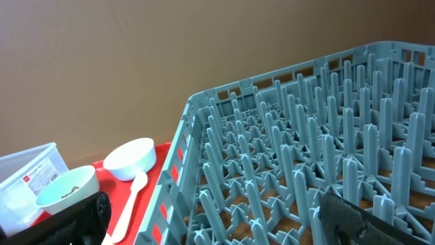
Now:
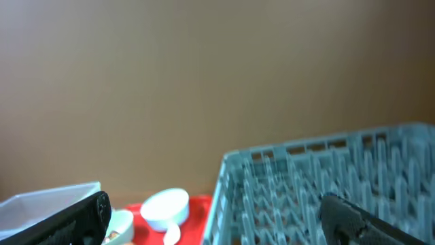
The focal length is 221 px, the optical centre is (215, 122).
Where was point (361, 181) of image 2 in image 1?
[327, 104]
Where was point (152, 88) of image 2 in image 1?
[95, 27]
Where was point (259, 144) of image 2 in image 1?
[226, 83]
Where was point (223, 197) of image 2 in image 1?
[188, 135]
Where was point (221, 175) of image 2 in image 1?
[184, 114]
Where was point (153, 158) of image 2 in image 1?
[113, 110]
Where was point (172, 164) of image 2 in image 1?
[134, 114]
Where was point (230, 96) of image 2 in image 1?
[187, 29]
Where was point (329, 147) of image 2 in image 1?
[296, 75]
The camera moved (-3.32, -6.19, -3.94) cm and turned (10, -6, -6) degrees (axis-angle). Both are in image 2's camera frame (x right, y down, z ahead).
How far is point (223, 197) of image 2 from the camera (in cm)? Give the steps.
Same point in image 1: (188, 135)
Lens distortion: small
With the camera's turn undone = (188, 135) rotated by (-10, 6, 6) degrees = (208, 172)
Disparity in y = 172 - 197 = -25 px
Pixels from centre = 172 - 122 = 50 px
Depth = (focal length * move down - pixels from centre * move ahead) / disparity = (221 * (-6.19) - 50 * (-3.94)) / (-25) = (-1367.99 - (-197)) / (-25) = -1170.99 / (-25) = 46.8 cm
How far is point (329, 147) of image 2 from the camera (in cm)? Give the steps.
Same point in image 1: (296, 75)
Lens distortion: small
With the camera's turn undone = (296, 75) rotated by (-10, 6, 6) degrees = (324, 123)
Disparity in y = 123 - 147 = -24 px
Pixels from centre = 123 - 122 = 1 px
Depth = (focal length * move down - pixels from centre * move ahead) / disparity = (221 * (-6.19) - 1 * (-3.94)) / (-24) = (-1367.99 - (-3.94)) / (-24) = -1364.05 / (-24) = 56.8 cm
